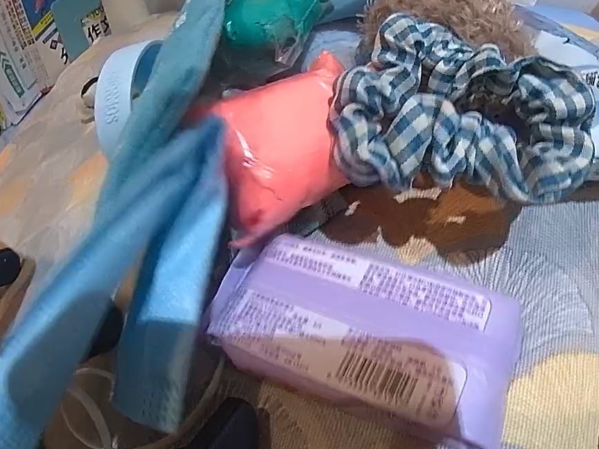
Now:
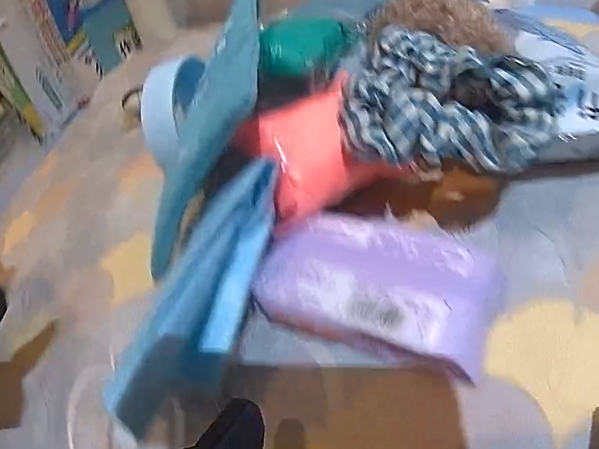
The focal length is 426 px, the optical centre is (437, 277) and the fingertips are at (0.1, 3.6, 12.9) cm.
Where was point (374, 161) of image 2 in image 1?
[372, 181]
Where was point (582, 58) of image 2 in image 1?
out of view
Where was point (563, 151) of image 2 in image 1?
[588, 174]
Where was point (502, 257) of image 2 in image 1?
[516, 296]
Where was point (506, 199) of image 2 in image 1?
[515, 225]
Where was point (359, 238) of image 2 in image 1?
[347, 270]
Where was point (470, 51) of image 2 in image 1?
[493, 49]
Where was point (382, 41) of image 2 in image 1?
[385, 32]
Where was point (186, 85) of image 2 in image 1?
[144, 70]
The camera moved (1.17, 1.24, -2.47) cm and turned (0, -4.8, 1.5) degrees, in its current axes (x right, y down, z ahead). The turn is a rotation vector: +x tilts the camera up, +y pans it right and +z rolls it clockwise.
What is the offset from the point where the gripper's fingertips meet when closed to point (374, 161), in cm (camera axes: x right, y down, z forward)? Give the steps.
Match in image 1: (372, 181)
Lens distortion: small
Corrected for the turn = (372, 181) rotated by (0, 4.8, -1.5) degrees = (406, 183)
Shift in x = 406 - 374 = 32 px
Pixels from centre = 406 - 437 = -31 px
Depth = (focal length * move right - pixels from centre * move ahead) / shift = (426 * 1.17 - (-31) * (-2.47)) / 32 = (498.42 - 76.57) / 32 = 421.85 / 32 = 13.2 cm
Right of the camera = (x - centre x) * depth / focal length = (374 - 437) * 13.2 / 426 = -2.0 cm
Down from the camera = (y - centre y) * depth / focal length = (161 - 277) * 13.2 / 426 = -3.6 cm
Offset = (right, down, depth) - fingertips = (-2.0, -3.6, 13.2) - (0.1, 3.6, 12.9) = (-2.1, -7.2, 0.3) cm
If I closed now, would that point be between the fingertips? no
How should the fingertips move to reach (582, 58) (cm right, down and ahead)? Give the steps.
Match in image 1: out of view, so can't triangulate
Estimated depth: about 15.5 cm
Right of the camera: about 6.1 cm
Down from the camera: about -9.2 cm
Offset = (right, down, depth) - fingertips = (6.1, -9.2, 15.5) - (0.1, 3.6, 12.9) = (6.0, -12.8, 2.6) cm
If I closed now, would that point be between the fingertips? no
